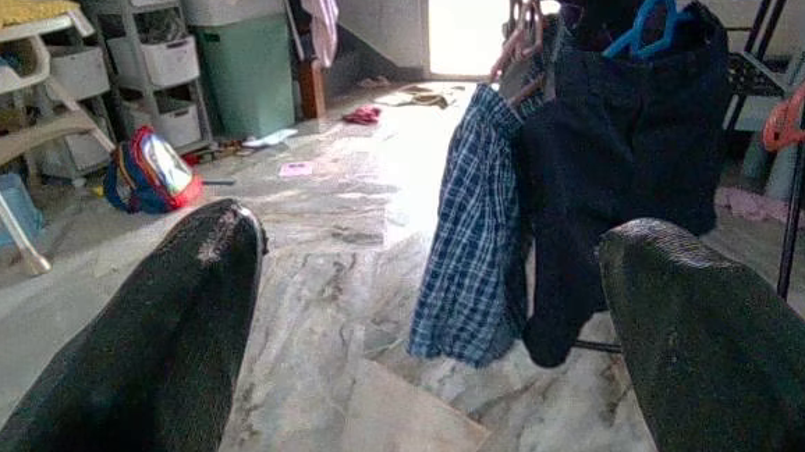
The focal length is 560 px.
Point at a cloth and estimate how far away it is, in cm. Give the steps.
Pixel: (468, 319)
Edge pixels: (460, 359), (512, 111)
Size in pixels = √((512 − 460)² + (359 − 111)²) = 253 px
Physical size ≈ 28.1 cm
Depth = focal length × physical size ÷ size in pixels = 560 × 28.1 ÷ 253 = 62.2 cm
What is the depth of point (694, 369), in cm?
7.4
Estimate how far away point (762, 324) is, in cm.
6.5
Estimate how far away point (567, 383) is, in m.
1.147
